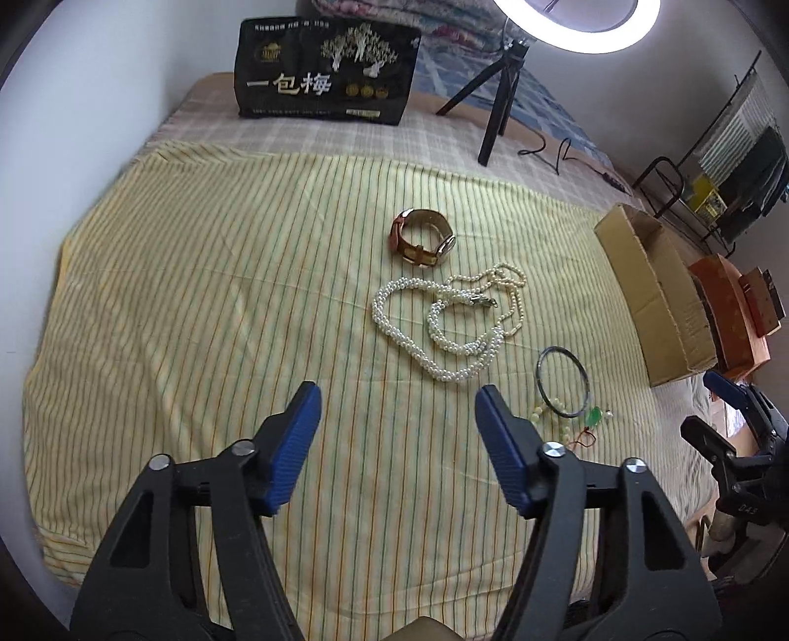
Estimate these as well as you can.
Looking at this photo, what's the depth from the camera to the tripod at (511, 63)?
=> 0.289 m
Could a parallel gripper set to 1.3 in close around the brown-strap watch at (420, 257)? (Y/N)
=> N
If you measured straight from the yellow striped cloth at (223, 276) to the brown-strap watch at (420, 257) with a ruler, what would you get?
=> 0.162 m
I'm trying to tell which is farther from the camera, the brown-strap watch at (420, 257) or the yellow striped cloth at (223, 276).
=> The brown-strap watch
